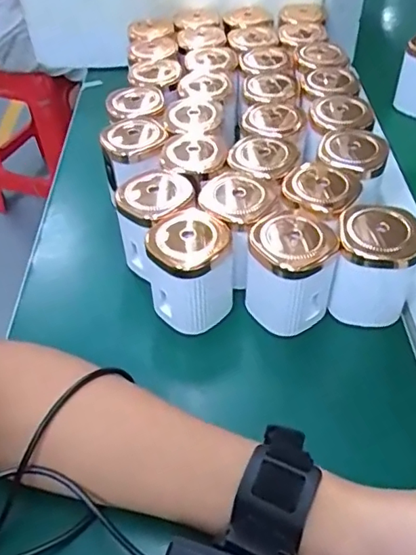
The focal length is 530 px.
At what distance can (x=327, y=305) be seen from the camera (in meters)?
0.393

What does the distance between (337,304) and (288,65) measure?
282 mm

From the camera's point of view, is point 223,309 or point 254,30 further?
point 254,30

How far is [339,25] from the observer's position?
2.103ft

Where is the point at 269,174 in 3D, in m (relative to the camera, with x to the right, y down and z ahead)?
(0.048, -0.080, 0.411)

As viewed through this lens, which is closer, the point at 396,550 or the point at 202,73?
the point at 396,550

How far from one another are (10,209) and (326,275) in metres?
1.517

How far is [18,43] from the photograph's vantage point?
119.4 centimetres

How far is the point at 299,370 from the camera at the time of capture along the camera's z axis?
0.412 metres

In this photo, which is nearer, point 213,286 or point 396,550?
point 396,550

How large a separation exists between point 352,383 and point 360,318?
0.050 m

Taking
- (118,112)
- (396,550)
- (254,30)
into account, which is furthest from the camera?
(254,30)

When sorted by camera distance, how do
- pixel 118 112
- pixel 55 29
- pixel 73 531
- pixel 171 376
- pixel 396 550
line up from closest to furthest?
pixel 396 550 < pixel 73 531 < pixel 171 376 < pixel 118 112 < pixel 55 29

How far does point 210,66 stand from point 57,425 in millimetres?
406

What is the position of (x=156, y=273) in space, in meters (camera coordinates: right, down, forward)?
(-0.040, -0.003, 0.412)

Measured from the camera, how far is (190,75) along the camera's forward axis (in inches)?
20.70

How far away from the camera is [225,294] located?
1.296 ft

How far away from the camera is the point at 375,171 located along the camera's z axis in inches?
16.26

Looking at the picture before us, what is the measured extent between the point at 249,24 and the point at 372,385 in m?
0.442

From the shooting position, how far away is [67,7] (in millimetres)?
702

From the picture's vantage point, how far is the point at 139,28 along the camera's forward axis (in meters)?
0.608

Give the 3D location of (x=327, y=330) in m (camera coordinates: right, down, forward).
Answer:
(0.090, 0.039, 0.402)

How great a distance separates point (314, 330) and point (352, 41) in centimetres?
42.9
